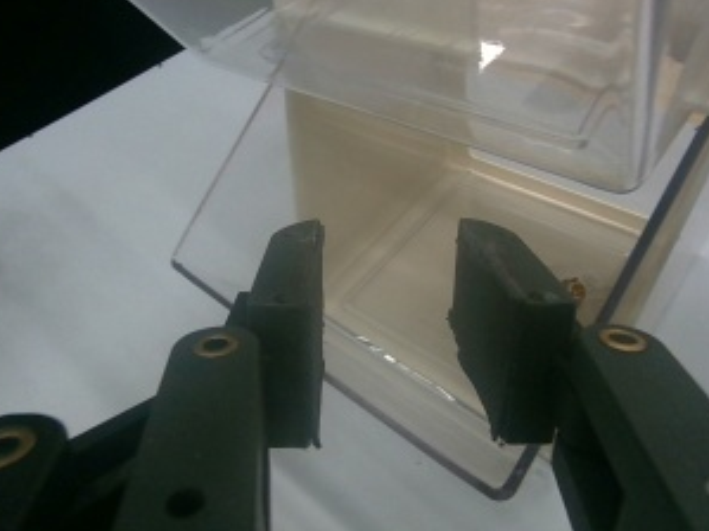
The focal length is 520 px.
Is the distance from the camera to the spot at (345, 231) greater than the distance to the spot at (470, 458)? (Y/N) Y
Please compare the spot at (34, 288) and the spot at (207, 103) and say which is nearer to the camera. the spot at (34, 288)
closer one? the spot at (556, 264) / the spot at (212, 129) the spot at (556, 264)
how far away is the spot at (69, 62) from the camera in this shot 53.6 centimeters
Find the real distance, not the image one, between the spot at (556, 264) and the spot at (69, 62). 53.4 centimeters
